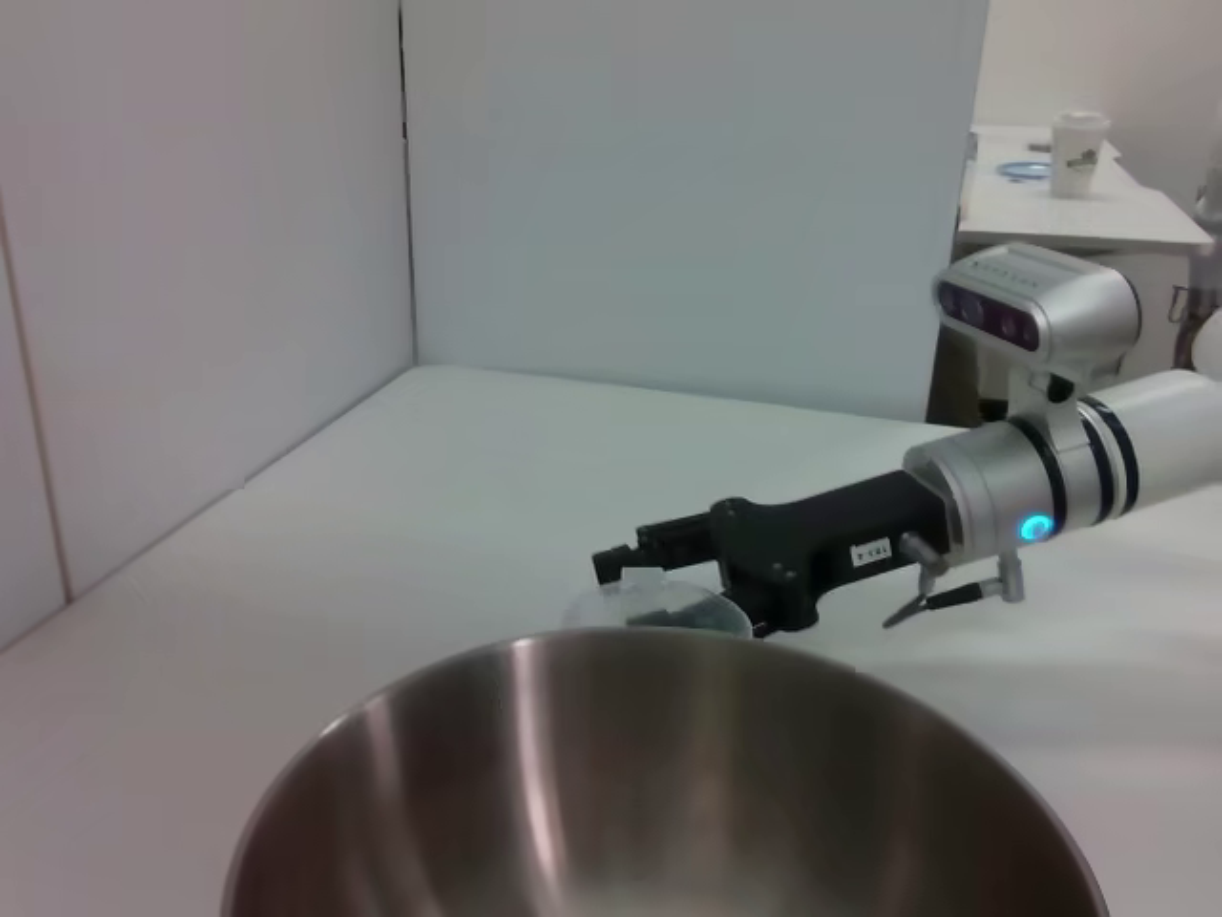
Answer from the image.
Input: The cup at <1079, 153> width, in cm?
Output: ~6.9 cm
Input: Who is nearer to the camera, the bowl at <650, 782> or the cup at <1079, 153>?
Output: the bowl
